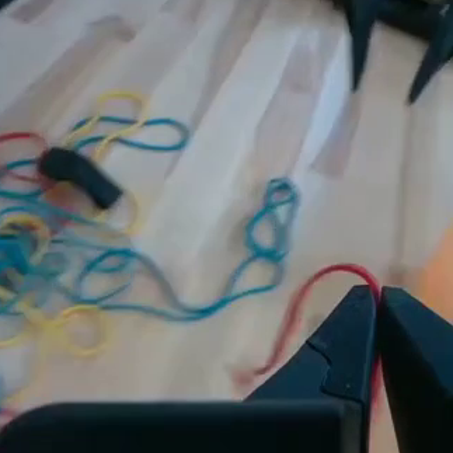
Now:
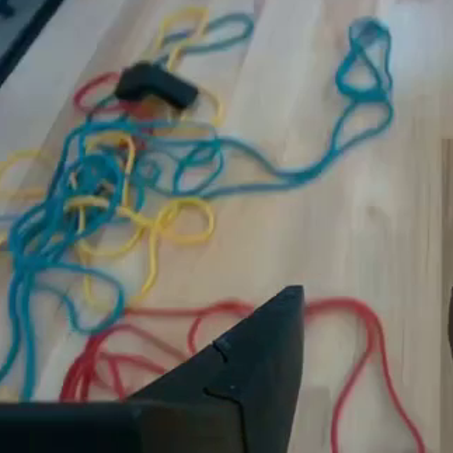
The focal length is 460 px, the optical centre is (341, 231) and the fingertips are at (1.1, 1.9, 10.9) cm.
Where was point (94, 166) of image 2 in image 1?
[4, 249]
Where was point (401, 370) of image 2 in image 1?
out of view
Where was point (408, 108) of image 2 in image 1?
[295, 277]
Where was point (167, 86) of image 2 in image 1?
[92, 182]
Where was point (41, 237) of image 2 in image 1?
out of view
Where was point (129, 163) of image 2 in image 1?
[39, 254]
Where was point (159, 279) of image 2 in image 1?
[38, 382]
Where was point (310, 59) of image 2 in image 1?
[228, 198]
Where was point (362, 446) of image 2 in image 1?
out of view
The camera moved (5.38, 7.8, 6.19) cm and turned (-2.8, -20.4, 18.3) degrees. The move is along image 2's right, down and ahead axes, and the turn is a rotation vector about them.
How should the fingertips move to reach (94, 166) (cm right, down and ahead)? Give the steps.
Same point in image 1: (4, 249)
Lens distortion: small
Without the rotation = (4, 249) rotated by (2.8, 20.4, -18.3) degrees = (224, 290)
Disparity in x = 224 - 94 = 130 px
Pixels from centre = 224 - 341 = -117 px
Depth = (focal length × move right - pixels from centre × move ahead) / disparity = (460 × 5.38 - (-117) × 6.19) / 130 = (2474.8 - (-724.23)) / 130 = 3199.03 / 130 = 24.6 cm
Right of the camera ≈ -13.4 cm
Down from the camera ≈ -3.5 cm
Offset = (right, down, depth) - fingertips = (-13.4, -3.5, 24.6) - (1.1, 1.9, 10.9) = (-14.5, -5.4, 13.7) cm
Between the fingers? no
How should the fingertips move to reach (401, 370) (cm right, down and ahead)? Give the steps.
Same point in image 1: out of view, so can't triangulate
Depth ≈ 18.7 cm
Right of the camera = (x - centre x) × depth / focal length = (401 - 341) × 18.7 / 460 = 2.4 cm
Down from the camera = (y - centre y) × depth / focal length = (370 - 231) × 18.7 / 460 = 5.7 cm
Offset = (right, down, depth) - fingertips = (2.4, 5.7, 18.7) - (1.1, 1.9, 10.9) = (1.3, 3.8, 7.8) cm
Between the fingers? no
